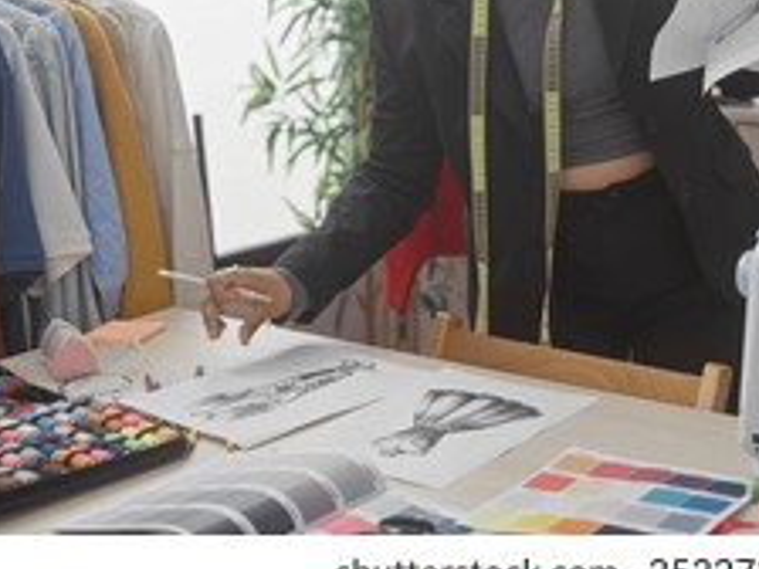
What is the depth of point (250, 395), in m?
1.72
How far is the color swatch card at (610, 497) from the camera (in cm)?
141.1
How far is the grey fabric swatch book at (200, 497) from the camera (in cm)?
135.5
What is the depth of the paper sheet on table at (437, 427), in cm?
160.7
